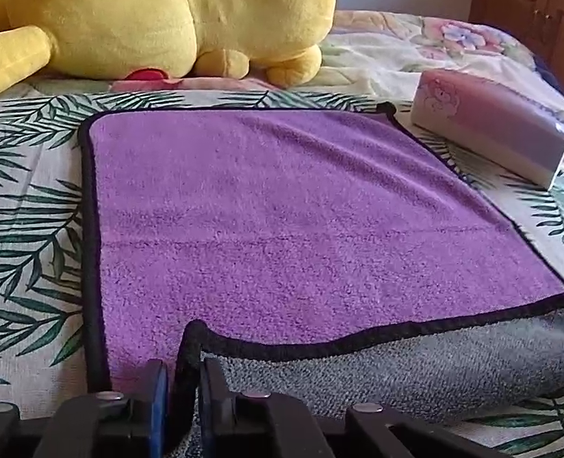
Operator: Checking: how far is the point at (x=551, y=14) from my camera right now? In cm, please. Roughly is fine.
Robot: 141 cm
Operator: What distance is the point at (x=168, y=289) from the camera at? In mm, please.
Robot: 228 mm
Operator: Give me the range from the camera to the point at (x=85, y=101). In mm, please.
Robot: 410 mm
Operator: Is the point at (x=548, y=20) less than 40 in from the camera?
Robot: no
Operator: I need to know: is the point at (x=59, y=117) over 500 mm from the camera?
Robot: no
